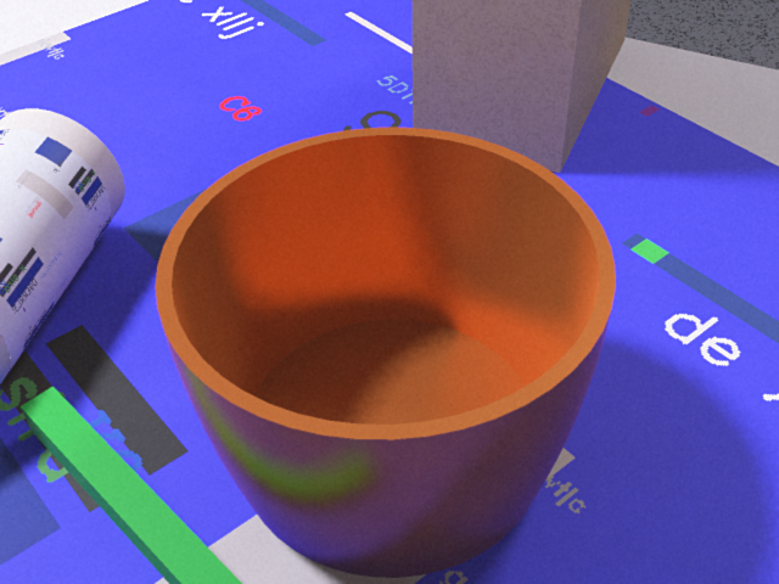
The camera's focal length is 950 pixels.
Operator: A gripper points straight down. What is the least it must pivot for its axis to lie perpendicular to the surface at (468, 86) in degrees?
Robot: 90°.
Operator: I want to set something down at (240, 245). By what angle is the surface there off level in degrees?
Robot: 85°.
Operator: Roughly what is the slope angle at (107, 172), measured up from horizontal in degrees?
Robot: 74°.
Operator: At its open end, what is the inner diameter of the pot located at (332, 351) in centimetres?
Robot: 12.6 centimeters.
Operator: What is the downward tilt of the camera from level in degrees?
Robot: 44°.
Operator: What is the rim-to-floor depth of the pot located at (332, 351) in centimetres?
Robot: 8.1 centimeters.
